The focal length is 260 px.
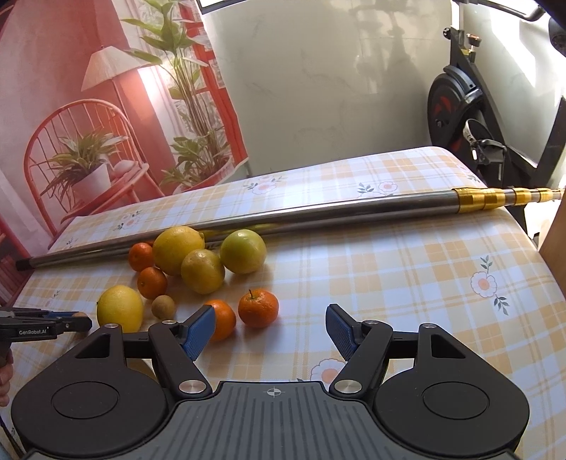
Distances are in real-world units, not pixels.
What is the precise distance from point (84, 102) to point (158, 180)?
424mm

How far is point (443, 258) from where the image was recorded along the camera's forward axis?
0.23 m

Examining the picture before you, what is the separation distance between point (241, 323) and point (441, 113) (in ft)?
3.86

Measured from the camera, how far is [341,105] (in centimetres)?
115.9

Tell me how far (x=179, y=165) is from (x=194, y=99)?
283 millimetres

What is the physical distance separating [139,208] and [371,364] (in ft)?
1.75

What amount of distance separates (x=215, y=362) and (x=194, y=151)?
0.96 metres

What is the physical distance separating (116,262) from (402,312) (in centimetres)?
40.0

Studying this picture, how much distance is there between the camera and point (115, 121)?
27.39 inches

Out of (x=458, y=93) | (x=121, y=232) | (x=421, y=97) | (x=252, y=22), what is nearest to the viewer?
(x=121, y=232)

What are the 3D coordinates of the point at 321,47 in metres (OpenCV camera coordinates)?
(0.231, -0.938, 0.965)

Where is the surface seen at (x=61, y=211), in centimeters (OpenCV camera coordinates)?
(-66.6, -11.3, 63.3)

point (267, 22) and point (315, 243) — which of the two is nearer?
point (315, 243)

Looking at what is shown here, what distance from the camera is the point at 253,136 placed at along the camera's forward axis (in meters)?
1.27

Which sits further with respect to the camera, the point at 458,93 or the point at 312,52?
the point at 312,52

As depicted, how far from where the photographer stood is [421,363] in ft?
0.20

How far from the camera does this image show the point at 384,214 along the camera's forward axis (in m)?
0.27

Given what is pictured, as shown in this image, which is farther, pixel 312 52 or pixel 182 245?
pixel 312 52

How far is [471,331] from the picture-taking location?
0.541ft

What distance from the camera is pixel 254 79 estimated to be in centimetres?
109.4

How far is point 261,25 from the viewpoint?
902 millimetres

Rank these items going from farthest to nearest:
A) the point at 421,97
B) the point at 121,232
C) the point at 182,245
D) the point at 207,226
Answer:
1. the point at 421,97
2. the point at 121,232
3. the point at 207,226
4. the point at 182,245

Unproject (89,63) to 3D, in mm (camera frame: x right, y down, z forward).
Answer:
(-583, -588, 533)
